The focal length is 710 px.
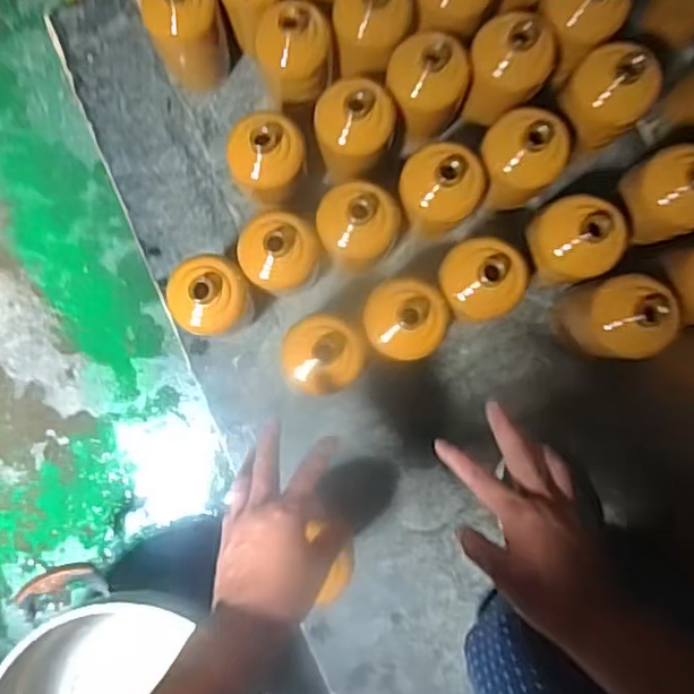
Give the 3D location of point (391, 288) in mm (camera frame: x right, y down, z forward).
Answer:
(41, -60, 704)

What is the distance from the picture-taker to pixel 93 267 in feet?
3.133

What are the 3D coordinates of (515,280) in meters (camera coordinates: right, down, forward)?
(0.159, -0.066, 0.698)

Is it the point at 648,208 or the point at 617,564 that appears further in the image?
the point at 617,564

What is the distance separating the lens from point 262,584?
0.474 m

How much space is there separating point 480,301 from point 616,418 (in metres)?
0.247

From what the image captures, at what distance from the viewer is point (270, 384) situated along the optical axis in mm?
856

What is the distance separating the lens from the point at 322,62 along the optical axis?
717mm

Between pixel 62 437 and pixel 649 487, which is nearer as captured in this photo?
pixel 649 487

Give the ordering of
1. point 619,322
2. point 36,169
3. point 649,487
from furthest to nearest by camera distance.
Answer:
point 36,169 → point 649,487 → point 619,322

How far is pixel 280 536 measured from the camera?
494 mm

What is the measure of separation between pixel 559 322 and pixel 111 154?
0.570 meters

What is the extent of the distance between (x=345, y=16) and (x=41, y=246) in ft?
1.741

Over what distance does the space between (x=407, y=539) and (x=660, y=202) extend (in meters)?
0.458

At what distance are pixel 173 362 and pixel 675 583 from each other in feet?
2.113

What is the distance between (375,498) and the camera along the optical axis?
0.814 meters

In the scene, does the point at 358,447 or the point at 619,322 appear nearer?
the point at 619,322

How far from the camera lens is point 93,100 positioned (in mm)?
843

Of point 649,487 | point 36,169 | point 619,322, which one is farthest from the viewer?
point 36,169

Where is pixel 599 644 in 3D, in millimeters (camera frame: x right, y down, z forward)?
(146, 173, 456)

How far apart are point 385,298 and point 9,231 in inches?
23.22

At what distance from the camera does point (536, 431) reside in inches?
34.06

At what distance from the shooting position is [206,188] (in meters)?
0.854
